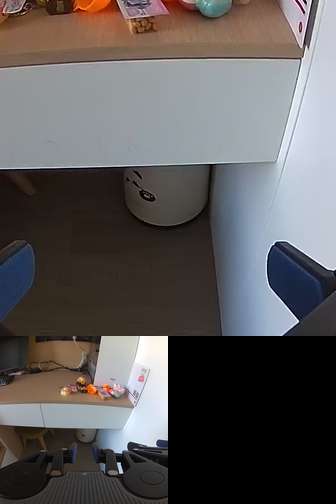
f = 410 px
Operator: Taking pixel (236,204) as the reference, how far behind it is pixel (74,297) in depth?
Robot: 23.1 cm
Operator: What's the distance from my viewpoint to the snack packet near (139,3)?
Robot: 41.9 cm
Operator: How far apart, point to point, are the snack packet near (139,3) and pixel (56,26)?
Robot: 9.8 cm
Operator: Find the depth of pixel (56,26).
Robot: 43.6 cm
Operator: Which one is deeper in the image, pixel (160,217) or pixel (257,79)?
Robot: Pixel (160,217)
